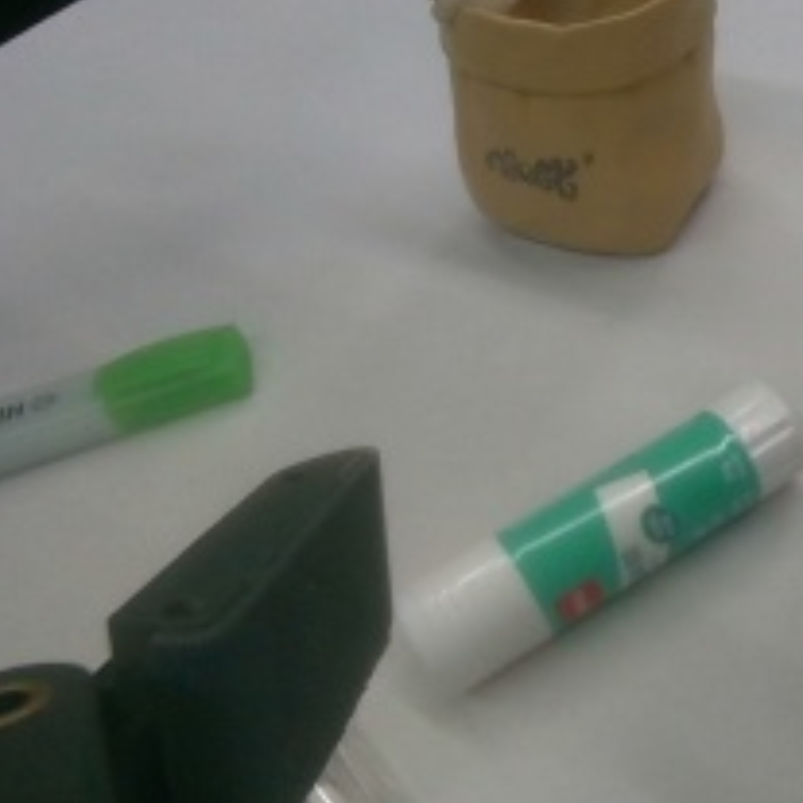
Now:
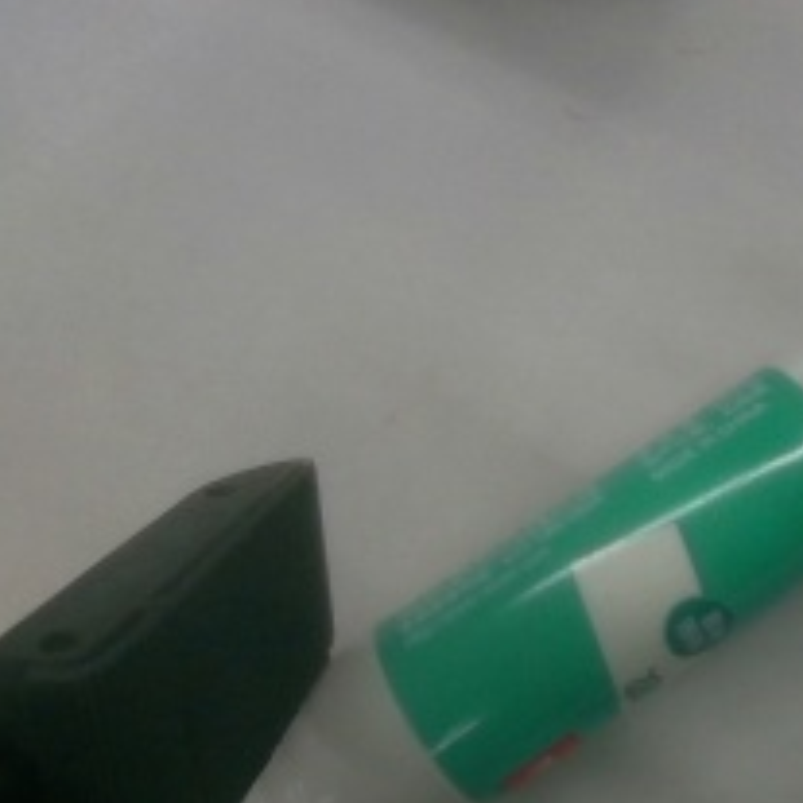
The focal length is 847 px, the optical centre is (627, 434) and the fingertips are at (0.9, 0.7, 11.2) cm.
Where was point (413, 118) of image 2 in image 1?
[517, 330]
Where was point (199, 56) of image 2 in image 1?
[403, 306]
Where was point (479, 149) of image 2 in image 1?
[552, 342]
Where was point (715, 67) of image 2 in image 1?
[686, 297]
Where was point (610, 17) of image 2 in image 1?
[628, 279]
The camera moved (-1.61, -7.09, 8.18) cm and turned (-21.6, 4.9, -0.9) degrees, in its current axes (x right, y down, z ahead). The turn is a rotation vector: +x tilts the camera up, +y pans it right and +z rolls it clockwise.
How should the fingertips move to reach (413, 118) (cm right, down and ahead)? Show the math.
In image 1: (517, 330)
Lens distortion: small
With the camera's turn undone = (517, 330) rotated by (21.6, -4.9, 0.9) degrees = (426, -36)
Parallax in y = -36 − 118 = -154 px
Pixels from centre = -36 − 434 = -470 px
Depth = (focal length × move down − pixels from centre × move ahead) ÷ parallax = (847 × (-7.09) − (-470) × 8.18) ÷ (-154) = (-6005.23 − (-3844.6)) ÷ (-154) = -2160.63 ÷ (-154) = 14.0 cm
Right of the camera = (x − centre x) × depth ÷ focal length = (413 − 627) × 14.0 ÷ 847 = -3.5 cm
Down from the camera = (y − centre y) × depth ÷ focal length = (118 − 434) × 14.0 ÷ 847 = -5.2 cm
Offset = (right, down, depth) − fingertips = (-3.5, -5.2, 14.0) − (0.9, 0.7, 11.2) = (-4.4, -5.9, 2.8) cm
Between the fingers? no
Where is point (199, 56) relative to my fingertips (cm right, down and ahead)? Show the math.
In image 1: (403, 306)
Lens distortion: small
With the camera's turn undone = (403, 306) rotated by (21.6, -4.9, 0.9) degrees = (288, -74)
Parallax in y = -74 − 56 = -130 px
Pixels from centre = -74 − 434 = -508 px
Depth = (focal length × move down − pixels from centre × move ahead) ÷ parallax = (847 × (-7.09) − (-508) × 8.18) ÷ (-130) = (-6005.23 − (-4155.44)) ÷ (-130) = -1849.79 ÷ (-130) = 14.2 cm
Right of the camera = (x − centre x) × depth ÷ focal length = (199 − 627) × 14.2 ÷ 847 = -7.2 cm
Down from the camera = (y − centre y) × depth ÷ focal length = (56 − 434) × 14.2 ÷ 847 = -6.3 cm
Offset = (right, down, depth) − fingertips = (-7.2, -6.3, 14.2) − (0.9, 0.7, 11.2) = (-8.1, -7.0, 3.0) cm
Between the fingers? no
